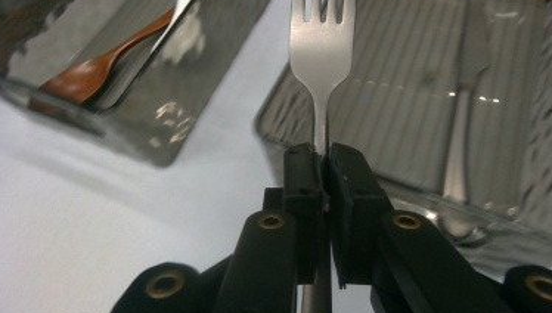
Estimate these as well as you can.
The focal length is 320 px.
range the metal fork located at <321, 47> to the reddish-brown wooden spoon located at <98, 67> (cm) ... 24.1
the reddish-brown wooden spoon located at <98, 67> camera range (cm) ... 27.2
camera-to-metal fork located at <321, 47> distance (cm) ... 9.8
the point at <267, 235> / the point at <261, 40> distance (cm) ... 25.2
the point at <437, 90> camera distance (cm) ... 23.9
